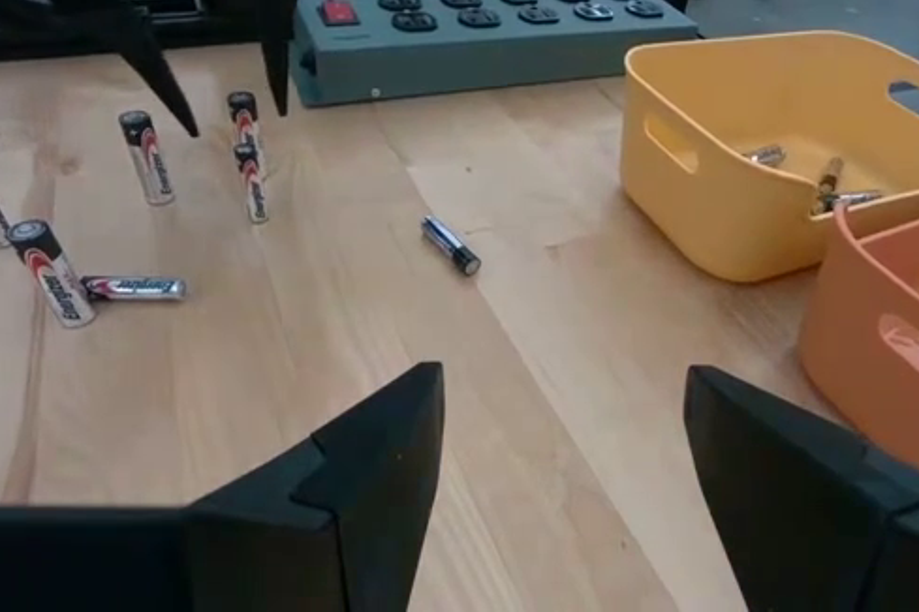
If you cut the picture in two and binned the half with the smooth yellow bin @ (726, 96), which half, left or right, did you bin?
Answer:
right
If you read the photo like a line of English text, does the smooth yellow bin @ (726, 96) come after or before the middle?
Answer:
after
